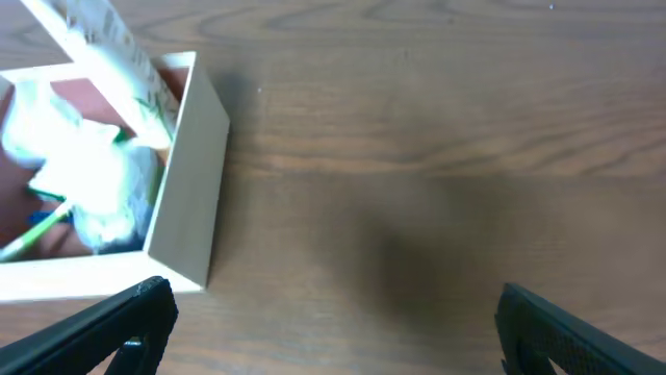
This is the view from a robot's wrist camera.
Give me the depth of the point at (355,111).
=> 37.2 centimetres from the camera.
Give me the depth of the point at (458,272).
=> 27.6 centimetres from the camera.
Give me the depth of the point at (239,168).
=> 34.7 centimetres from the camera.
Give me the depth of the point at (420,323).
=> 25.9 centimetres from the camera.
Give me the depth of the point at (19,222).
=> 31.9 centimetres from the camera.
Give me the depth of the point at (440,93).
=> 37.5 centimetres from the camera.
